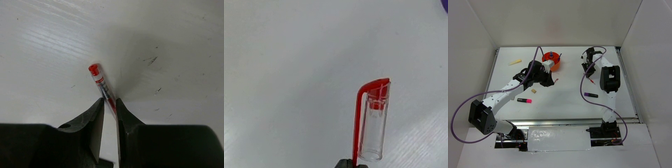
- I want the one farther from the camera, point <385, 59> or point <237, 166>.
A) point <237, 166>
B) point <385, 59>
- B) point <385, 59>
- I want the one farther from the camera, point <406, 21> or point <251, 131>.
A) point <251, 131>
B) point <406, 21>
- B) point <406, 21>
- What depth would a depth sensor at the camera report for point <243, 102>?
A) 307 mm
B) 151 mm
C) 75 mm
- A) 307 mm
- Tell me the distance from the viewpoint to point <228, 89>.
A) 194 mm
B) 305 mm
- B) 305 mm
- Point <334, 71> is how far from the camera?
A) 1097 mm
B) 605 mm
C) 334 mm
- C) 334 mm
